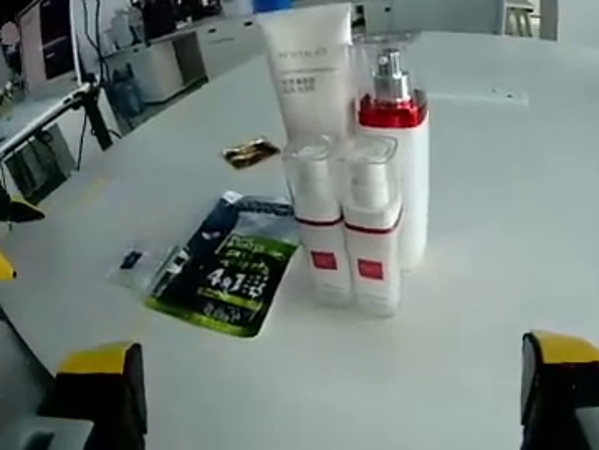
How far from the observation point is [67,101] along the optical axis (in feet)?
1.69

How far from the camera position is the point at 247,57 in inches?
103.56

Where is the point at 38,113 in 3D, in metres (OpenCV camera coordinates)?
(-0.499, -0.190, 0.495)

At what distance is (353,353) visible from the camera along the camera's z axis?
0.21 meters

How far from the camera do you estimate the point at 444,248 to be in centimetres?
25.9

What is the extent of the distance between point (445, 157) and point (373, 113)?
0.21 metres

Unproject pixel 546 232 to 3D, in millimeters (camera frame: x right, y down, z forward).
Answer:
(207, 12, 240)

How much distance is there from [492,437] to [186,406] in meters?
0.18

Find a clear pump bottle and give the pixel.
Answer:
(386,166)

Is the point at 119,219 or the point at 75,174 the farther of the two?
the point at 75,174

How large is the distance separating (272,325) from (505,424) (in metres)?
0.17

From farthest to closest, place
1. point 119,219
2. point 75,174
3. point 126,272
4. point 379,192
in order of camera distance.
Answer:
point 75,174, point 119,219, point 126,272, point 379,192

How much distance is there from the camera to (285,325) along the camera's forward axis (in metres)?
0.24

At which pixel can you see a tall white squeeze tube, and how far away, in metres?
[306, 75], 0.192 metres

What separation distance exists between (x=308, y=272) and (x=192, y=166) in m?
0.27

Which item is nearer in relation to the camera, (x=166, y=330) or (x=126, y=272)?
(x=166, y=330)

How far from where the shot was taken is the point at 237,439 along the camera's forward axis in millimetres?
177

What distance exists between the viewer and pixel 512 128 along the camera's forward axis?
0.38 metres

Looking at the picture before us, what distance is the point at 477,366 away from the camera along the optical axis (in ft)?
0.59
